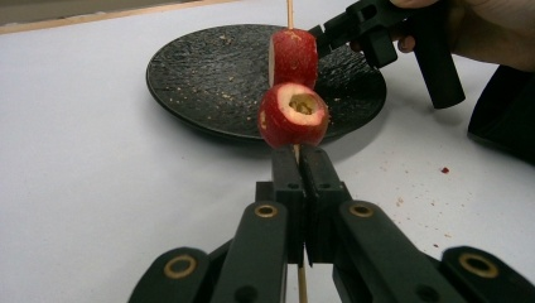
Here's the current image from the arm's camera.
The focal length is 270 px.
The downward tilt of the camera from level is 43°.
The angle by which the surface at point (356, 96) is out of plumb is 72°.
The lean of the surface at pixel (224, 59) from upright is 84°.
